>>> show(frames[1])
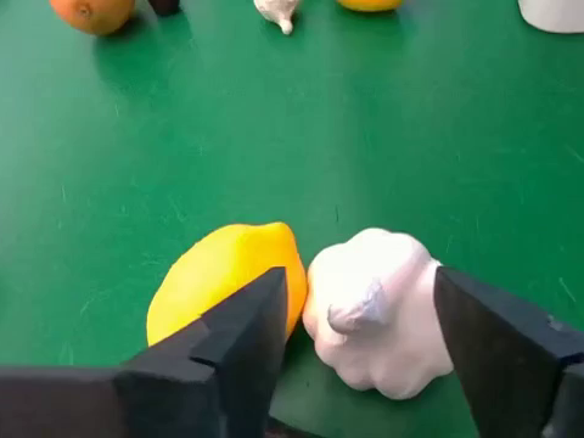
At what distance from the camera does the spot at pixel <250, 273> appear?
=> Approx. 13.4 cm.
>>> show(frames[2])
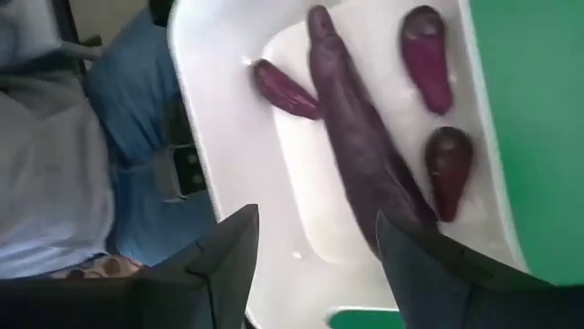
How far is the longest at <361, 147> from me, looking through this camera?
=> Approx. 16.6 cm.
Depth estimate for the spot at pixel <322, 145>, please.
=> Approx. 21.3 cm.
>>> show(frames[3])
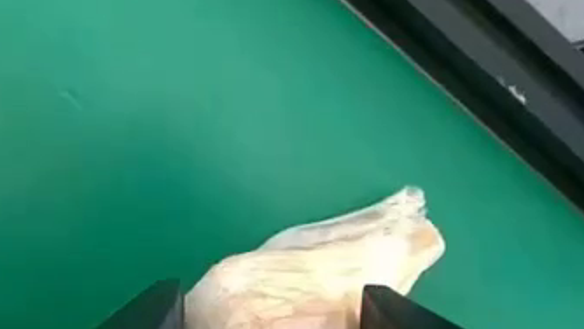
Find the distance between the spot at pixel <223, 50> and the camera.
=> Approx. 14.0 cm.
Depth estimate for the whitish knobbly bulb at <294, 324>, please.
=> Approx. 11.1 cm.
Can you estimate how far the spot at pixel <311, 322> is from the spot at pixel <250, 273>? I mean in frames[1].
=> Approx. 2.8 cm.
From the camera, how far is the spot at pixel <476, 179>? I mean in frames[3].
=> Approx. 15.3 cm.
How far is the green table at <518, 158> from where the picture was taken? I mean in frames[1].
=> Approx. 19.4 cm.
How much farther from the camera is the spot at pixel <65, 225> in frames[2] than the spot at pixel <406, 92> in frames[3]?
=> 38.4 cm.
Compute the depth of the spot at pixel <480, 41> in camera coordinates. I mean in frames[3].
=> Approx. 13.7 cm.
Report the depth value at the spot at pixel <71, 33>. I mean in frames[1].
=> Approx. 33.0 cm.
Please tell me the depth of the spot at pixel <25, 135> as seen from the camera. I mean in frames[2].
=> Approx. 48.9 cm.
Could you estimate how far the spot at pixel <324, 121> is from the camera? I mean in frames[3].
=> Approx. 14.5 cm.
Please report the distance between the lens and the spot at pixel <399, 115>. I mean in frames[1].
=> Approx. 22.4 cm.
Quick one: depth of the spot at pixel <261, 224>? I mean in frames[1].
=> Approx. 20.1 cm.
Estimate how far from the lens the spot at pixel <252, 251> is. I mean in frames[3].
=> Approx. 12.6 cm.
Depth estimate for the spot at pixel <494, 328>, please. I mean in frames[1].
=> Approx. 7.3 cm.
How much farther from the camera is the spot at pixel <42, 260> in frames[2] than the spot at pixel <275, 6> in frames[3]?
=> 39.2 cm.
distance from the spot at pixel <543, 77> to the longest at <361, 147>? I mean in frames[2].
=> Approx. 10.0 cm.
